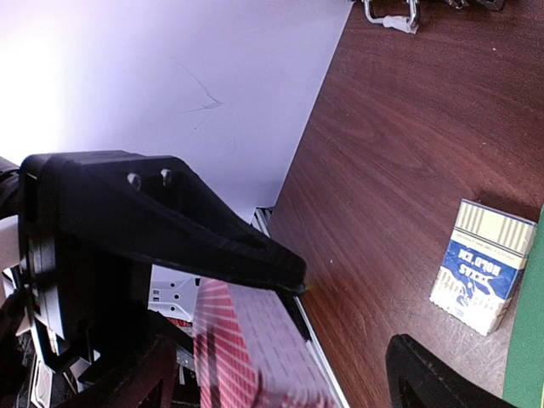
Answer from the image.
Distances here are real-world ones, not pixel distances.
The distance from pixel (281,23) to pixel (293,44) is 4.3cm.
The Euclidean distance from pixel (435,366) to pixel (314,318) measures 35.2cm.
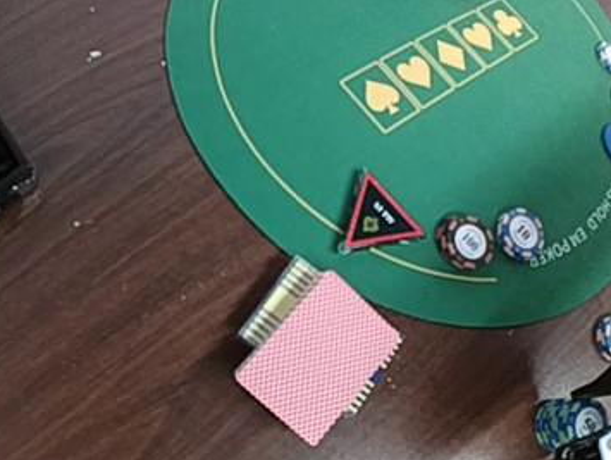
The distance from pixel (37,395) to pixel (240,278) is 15.7cm.
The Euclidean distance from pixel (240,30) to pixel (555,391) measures 38.1cm.
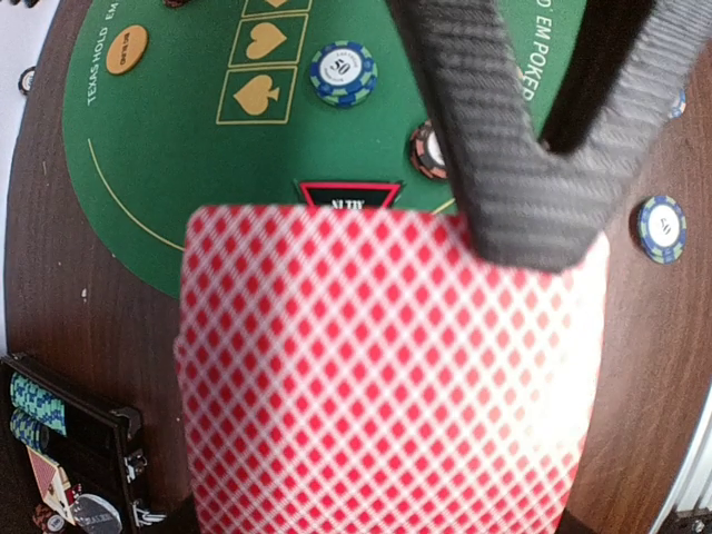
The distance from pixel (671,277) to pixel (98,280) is 44.4cm.
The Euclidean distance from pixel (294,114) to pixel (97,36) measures 25.8cm.
